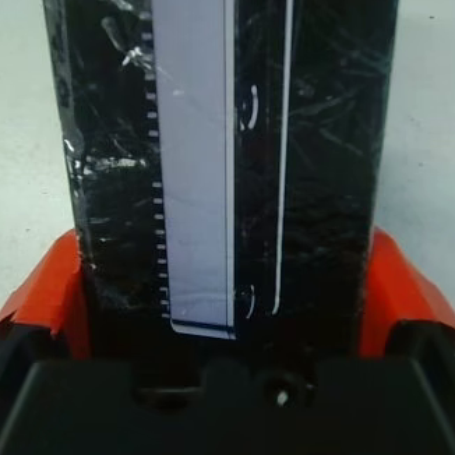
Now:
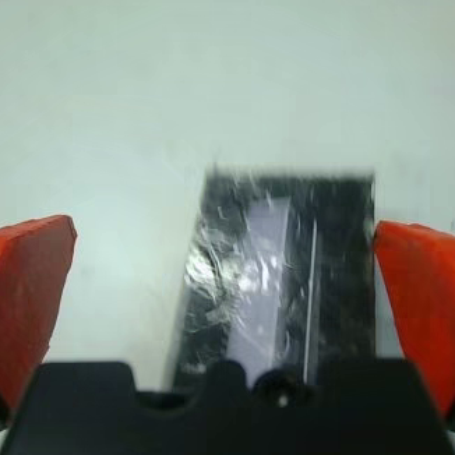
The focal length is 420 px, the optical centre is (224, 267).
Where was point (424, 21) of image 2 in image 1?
out of view
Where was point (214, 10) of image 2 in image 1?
out of view
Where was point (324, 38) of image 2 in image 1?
out of view
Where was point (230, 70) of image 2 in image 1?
out of view
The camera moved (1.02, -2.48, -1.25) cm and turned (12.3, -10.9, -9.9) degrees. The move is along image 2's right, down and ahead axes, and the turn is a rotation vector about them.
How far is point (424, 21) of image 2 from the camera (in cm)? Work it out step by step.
Match in image 1: out of view, so can't triangulate
Estimated depth ≈ 22.5 cm
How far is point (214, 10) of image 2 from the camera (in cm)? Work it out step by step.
Match in image 1: out of view, so can't triangulate
Estimated depth ≈ 24.3 cm
